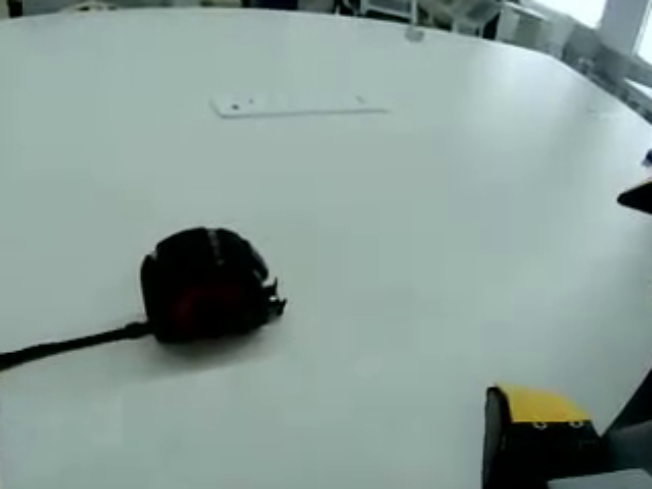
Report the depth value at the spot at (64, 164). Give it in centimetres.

Somewhere near 40.9 centimetres.

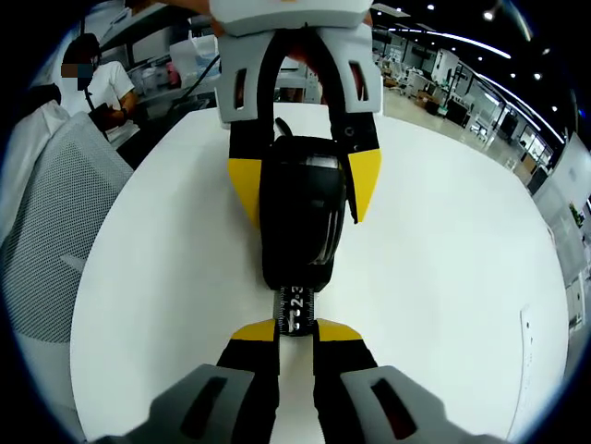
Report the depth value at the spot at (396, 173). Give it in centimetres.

Somewhere near 23.4 centimetres.

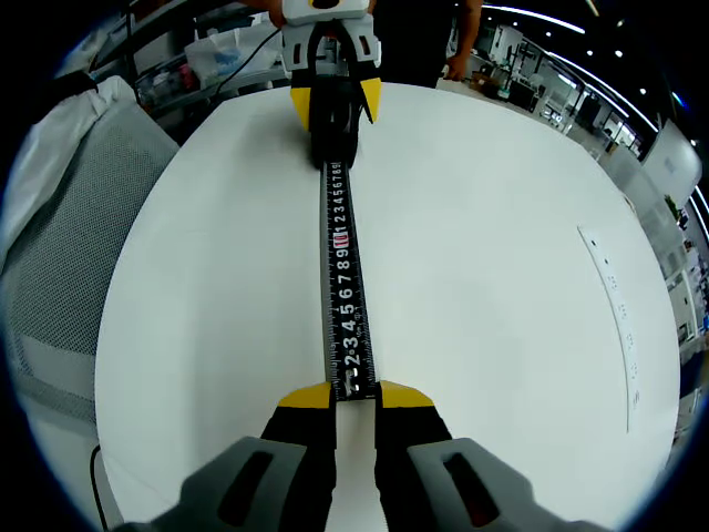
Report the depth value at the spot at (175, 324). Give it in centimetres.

Somewhere near 13.6 centimetres.

